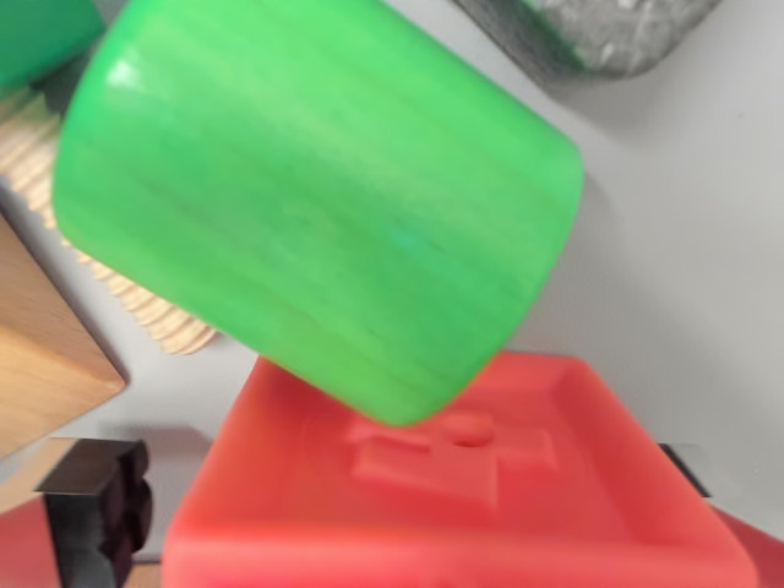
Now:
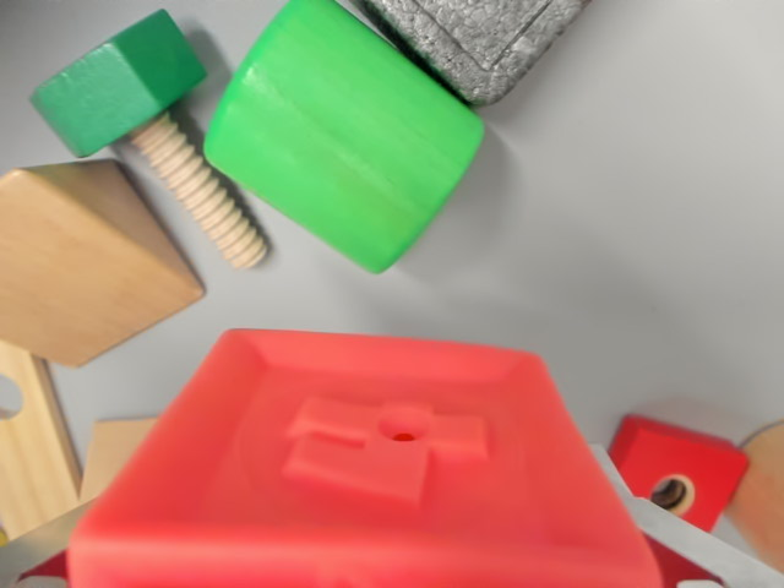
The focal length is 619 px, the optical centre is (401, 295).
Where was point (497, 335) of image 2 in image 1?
hidden
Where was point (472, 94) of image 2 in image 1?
[599, 57]
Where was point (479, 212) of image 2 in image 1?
[566, 260]
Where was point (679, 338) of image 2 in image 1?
out of view
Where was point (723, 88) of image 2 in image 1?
out of view
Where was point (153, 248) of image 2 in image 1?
[30, 324]
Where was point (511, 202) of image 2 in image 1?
[618, 244]
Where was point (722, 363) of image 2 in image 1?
out of view
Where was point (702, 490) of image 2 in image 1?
out of view
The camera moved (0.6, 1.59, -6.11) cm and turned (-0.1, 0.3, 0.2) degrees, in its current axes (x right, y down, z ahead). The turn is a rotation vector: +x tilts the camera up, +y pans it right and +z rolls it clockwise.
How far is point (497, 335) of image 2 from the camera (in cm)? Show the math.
Same point in image 1: hidden, so can't triangulate
Estimated depth ≈ 17.4 cm
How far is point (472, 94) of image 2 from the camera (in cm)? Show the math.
Same point in image 1: (599, 57)
Lens distortion: small
With the camera's turn undone = (599, 57) rotated by (0.1, -0.3, -0.2) degrees = (595, 55)
Shift in x = 595 - 472 = 123 px
Pixels from centre = 595 - 401 = 194 px
Depth = (focal length * move right - pixels from centre * move ahead) / shift = (619 * 0.6 - 194 * (-6.11)) / 123 = (371.4 - (-1185.34)) / 123 = 1556.74 / 123 = 12.7 cm
